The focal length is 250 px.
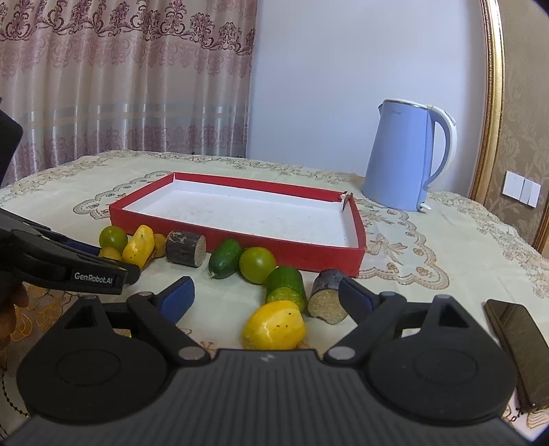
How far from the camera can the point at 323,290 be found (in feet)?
0.632

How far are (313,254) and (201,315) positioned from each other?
0.125m

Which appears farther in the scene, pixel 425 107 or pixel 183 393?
pixel 425 107

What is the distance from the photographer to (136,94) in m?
0.950

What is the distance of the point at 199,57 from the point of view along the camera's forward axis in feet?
3.601

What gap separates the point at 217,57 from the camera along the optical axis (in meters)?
1.187

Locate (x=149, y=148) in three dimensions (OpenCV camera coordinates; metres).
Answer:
(-0.566, -0.334, 1.117)

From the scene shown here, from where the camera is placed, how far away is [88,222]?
1.019 feet

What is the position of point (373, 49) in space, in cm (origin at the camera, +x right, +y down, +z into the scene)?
(52.5, -81.8, 97.5)

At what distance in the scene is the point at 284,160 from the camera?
142.4 cm

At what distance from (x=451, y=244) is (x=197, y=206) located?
1.411ft

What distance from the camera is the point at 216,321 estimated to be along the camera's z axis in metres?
0.190

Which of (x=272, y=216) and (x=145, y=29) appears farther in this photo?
(x=145, y=29)

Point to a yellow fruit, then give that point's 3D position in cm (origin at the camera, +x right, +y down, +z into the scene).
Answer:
[275, 326], at (0.6, 7.1, 15.5)

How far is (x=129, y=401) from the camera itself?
0.036 metres

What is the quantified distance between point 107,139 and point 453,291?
1232mm

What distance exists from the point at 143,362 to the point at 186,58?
4.291ft
